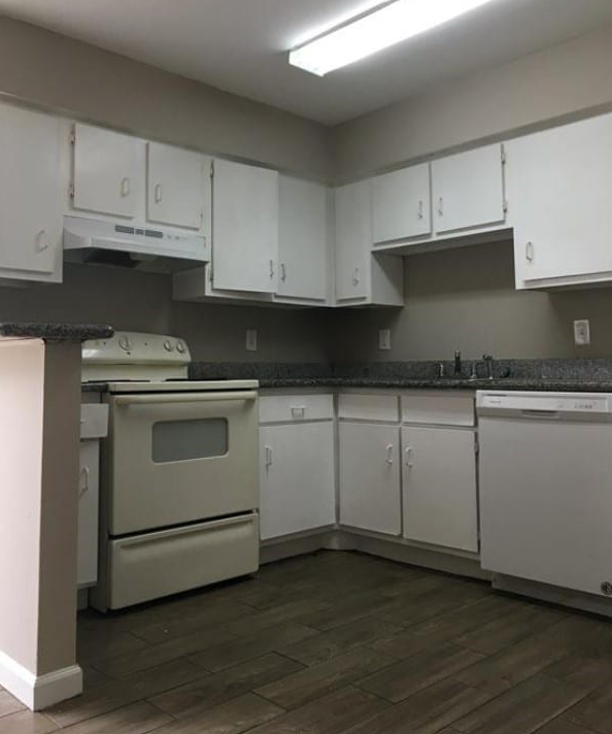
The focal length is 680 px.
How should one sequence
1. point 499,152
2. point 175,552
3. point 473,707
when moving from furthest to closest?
1. point 499,152
2. point 175,552
3. point 473,707

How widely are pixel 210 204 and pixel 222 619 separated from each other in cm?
199

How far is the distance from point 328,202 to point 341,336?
86cm

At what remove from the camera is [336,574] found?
3.10 meters

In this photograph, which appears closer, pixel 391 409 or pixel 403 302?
pixel 391 409

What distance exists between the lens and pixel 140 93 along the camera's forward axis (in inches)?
127

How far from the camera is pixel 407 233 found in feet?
11.9

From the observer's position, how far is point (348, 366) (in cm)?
430

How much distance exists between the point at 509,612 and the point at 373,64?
251 cm

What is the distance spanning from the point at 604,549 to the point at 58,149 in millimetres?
2707

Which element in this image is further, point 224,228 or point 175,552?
point 224,228

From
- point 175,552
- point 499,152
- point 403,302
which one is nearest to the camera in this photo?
point 175,552

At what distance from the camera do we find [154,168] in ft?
10.5

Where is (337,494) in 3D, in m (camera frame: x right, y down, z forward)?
(0.16, 0.66, 3.52)

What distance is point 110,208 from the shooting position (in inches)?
120

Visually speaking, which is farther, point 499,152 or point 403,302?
point 403,302

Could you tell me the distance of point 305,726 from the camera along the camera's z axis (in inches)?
67.8

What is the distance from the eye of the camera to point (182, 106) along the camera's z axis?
3375 mm

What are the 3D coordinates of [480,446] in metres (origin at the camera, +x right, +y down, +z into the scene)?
(0.73, 0.33, 2.84)

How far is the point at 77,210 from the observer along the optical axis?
2953mm

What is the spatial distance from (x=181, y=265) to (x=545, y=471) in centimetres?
196

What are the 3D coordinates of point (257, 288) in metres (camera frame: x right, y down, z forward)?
(-0.26, -0.42, 3.60)

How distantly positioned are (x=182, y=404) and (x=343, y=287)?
4.89ft
